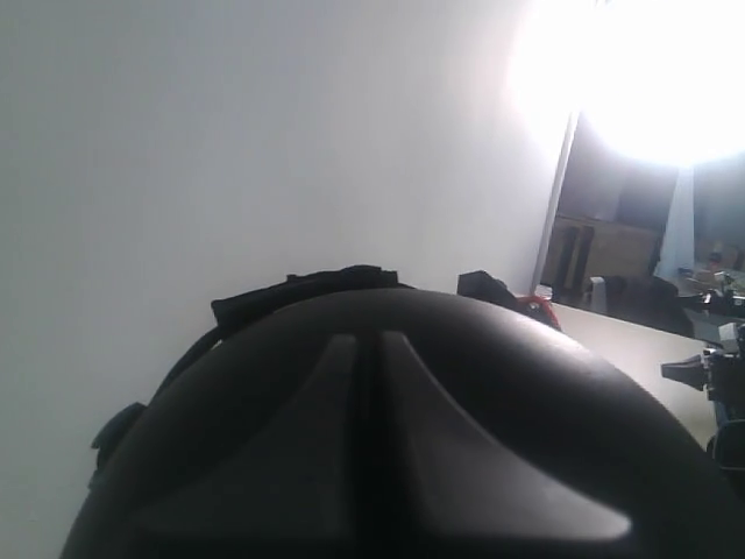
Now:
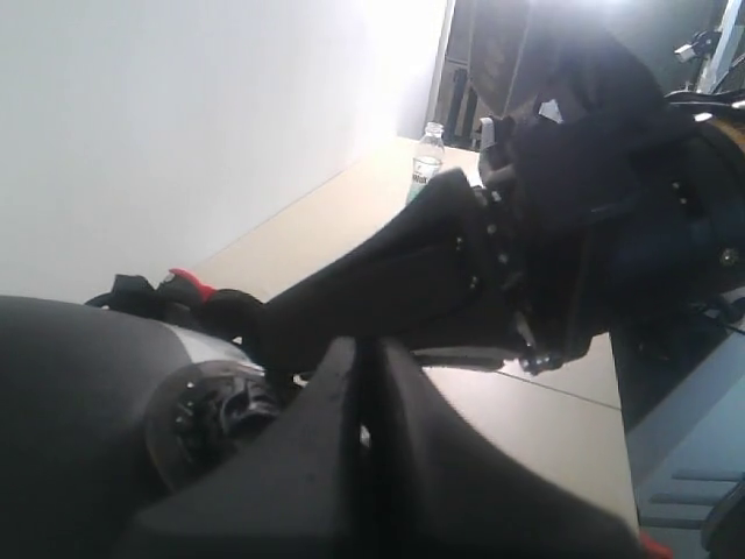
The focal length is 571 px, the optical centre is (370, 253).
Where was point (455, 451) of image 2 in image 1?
on the gripper
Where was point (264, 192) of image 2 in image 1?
hidden
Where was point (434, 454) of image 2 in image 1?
on the gripper
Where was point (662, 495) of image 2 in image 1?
out of view
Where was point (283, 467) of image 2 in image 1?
on the gripper
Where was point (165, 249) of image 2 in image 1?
hidden
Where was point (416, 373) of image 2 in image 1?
on the gripper
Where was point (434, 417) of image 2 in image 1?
on the gripper
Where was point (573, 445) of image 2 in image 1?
out of view
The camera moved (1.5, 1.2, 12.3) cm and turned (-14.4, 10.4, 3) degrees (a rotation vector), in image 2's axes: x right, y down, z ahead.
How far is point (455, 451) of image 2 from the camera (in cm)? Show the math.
Match in image 1: it moves with the camera, so can't triangulate
Estimated depth ≈ 7.4 cm
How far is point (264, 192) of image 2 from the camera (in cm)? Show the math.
Match in image 1: hidden, so can't triangulate
Estimated depth ≈ 75.0 cm
